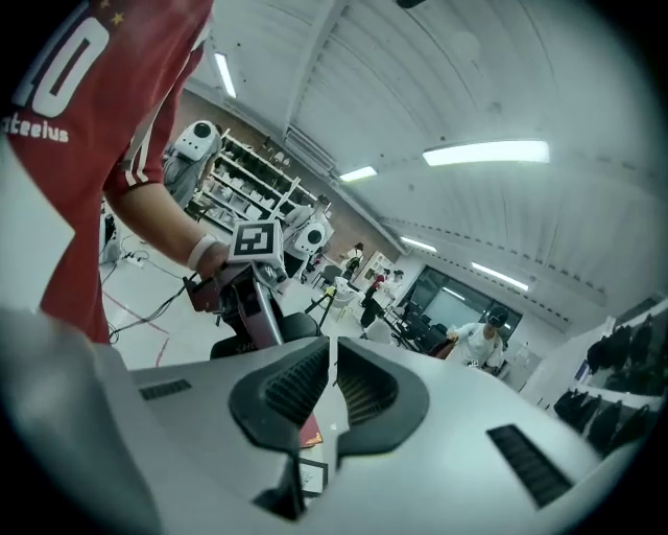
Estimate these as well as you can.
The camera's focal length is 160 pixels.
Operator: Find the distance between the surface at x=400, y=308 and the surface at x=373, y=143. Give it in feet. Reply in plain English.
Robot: 15 feet or so.
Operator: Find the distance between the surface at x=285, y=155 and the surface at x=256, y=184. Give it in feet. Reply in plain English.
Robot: 4 feet or so.
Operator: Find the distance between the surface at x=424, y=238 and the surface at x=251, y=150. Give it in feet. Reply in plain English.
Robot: 16 feet or so.
